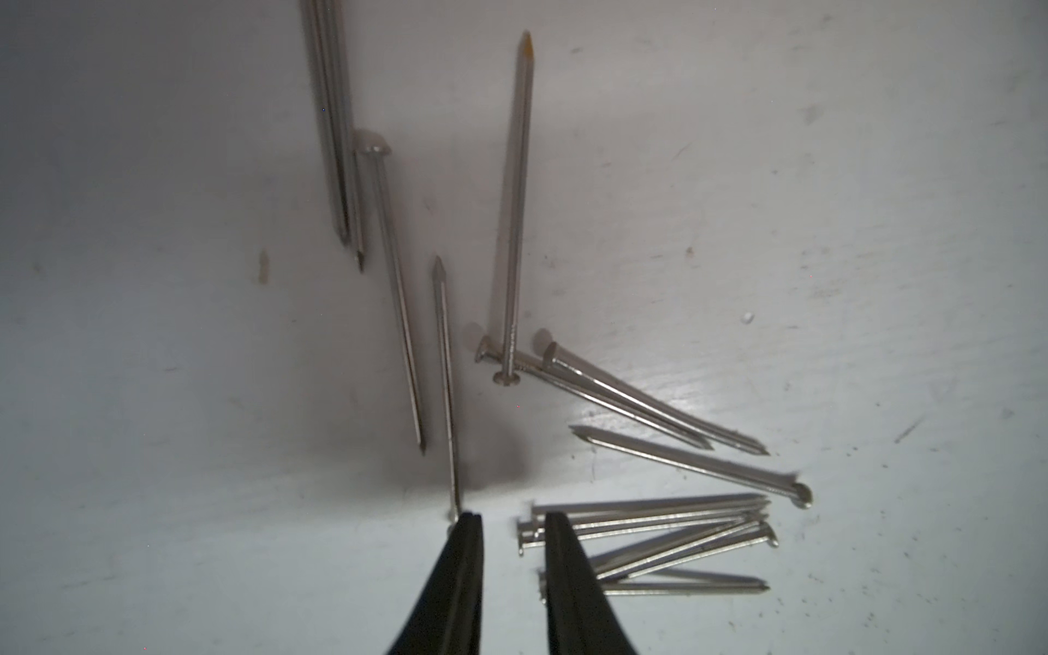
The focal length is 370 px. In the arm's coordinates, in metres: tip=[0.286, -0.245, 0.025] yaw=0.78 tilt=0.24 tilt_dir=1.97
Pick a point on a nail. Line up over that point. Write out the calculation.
Nail: pixel (776, 483)
Where the gripper would land: (515, 492)
Error right in the picture ≈ 0.081 m
Error up in the picture ≈ -0.002 m
Picture right, in the arm's axes = (cos(yaw), sin(yaw)) = (cos(0.78), sin(0.78)) = (0.711, 0.703)
Picture up, in the arm's axes = (-sin(yaw), cos(yaw)) = (-0.703, 0.711)
Move = error right × picture right + error up × picture up = 0.081 × (0.711, 0.703) + (-0.002) × (-0.703, 0.711) = (0.059, 0.056) m
Target = tip + move = (0.286, -0.245) + (0.059, 0.056) = (0.345, -0.189) m
Distance to move = √(0.059² + 0.056²) = 0.081 m
Lined up before moving (within 0.02 m)? 0.081 ≥ 0.02, so no
